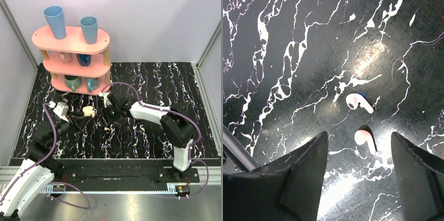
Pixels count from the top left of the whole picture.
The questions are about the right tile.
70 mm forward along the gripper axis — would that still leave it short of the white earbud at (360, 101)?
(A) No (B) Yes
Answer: (A) No
